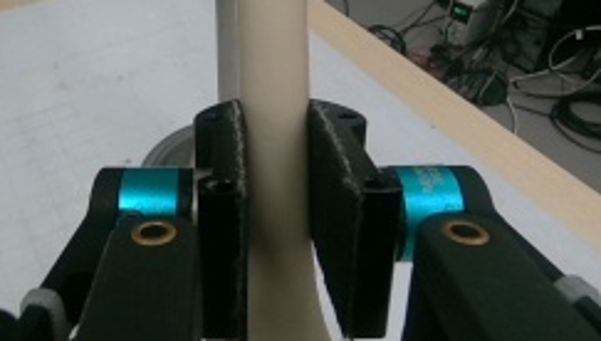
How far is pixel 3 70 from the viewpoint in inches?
19.37

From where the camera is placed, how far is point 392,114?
0.48m

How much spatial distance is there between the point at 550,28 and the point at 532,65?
0.12 meters

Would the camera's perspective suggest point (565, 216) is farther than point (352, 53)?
No

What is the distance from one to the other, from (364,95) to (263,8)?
414 millimetres

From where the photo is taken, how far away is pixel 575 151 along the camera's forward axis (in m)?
1.46

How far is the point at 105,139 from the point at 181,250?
402 millimetres

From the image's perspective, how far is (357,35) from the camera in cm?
60.6

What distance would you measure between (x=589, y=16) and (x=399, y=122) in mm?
1412

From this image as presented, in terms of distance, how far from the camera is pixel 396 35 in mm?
1775

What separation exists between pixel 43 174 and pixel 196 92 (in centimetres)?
15.6

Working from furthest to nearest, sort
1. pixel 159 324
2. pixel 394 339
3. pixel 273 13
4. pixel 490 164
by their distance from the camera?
pixel 490 164, pixel 394 339, pixel 273 13, pixel 159 324

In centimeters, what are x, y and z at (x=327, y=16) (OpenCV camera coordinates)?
(3.1, -18.3, 63.5)

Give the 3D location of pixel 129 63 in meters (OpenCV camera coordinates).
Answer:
(-0.171, -0.108, 0.515)

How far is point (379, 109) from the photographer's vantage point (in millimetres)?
486

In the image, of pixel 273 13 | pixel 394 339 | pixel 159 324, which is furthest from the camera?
pixel 394 339

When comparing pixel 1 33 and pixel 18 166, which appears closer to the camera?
pixel 18 166

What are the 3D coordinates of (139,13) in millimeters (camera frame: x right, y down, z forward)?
(-183, -179, 583)

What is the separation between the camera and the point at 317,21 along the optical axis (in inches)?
24.54

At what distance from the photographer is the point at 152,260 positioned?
0.204 feet

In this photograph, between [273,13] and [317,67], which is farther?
[317,67]

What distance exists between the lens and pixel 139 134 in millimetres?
443

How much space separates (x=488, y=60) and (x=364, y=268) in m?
1.72
